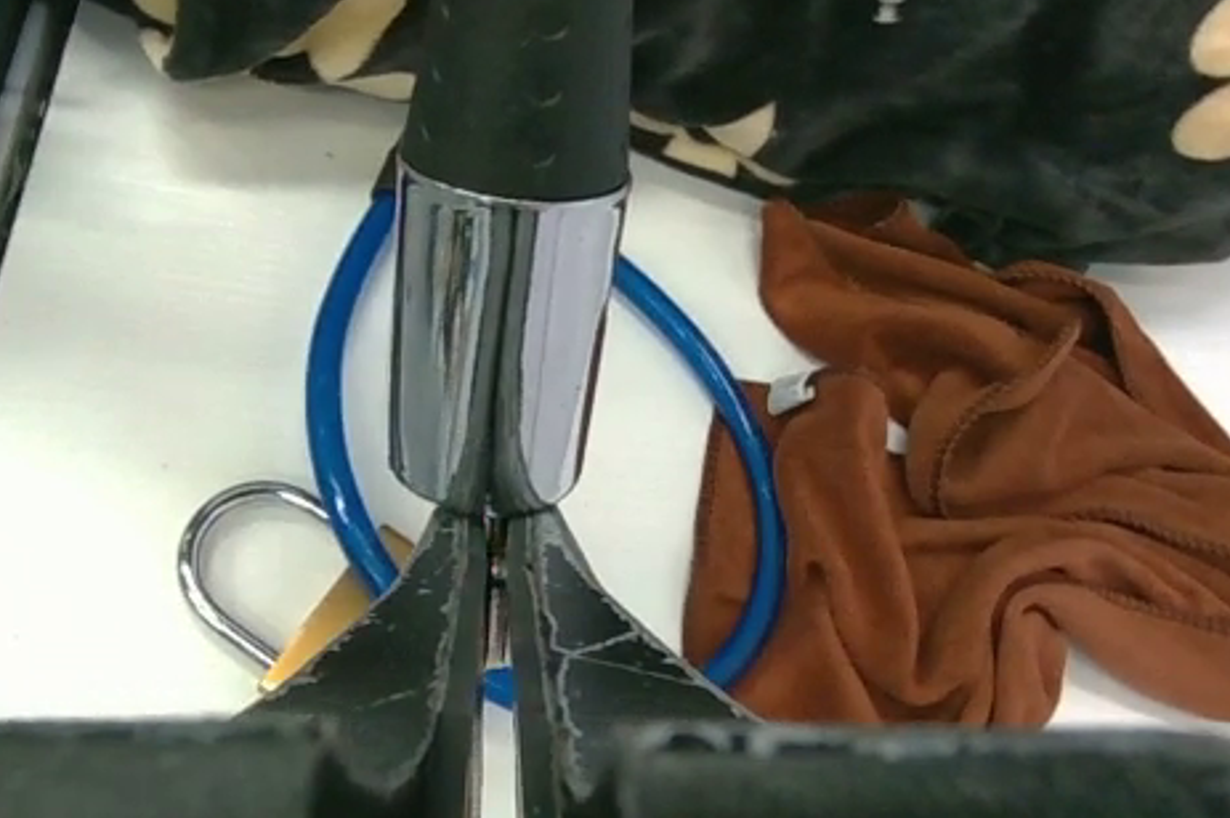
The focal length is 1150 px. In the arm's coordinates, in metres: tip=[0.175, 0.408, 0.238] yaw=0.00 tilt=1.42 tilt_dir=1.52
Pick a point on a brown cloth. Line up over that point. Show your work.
Brown cloth: at (1069, 516)
Where the gripper would land: (500, 515)
Gap right in the picture ≈ 0.291 m
Gap up in the picture ≈ 0.122 m
Picture right, in the arm's axes = (cos(yaw), sin(yaw)) = (cos(0.00), sin(0.00)) = (1.000, 0.000)
Picture up, in the arm's axes = (-sin(yaw), cos(yaw)) = (0.000, 1.000)
Move = gap right * picture right + gap up * picture up = 0.291 * (1.000, 0.000) + 0.122 * (0.000, 1.000) = (0.291, 0.122) m
New position = tip + move = (0.175, 0.408) + (0.291, 0.122) = (0.466, 0.530) m
Distance to move = sqrt(0.291^2 + 0.122^2) = 0.316 m
Lined up to begin with (within 0.02 m)? 0.316 >= 0.02, so no
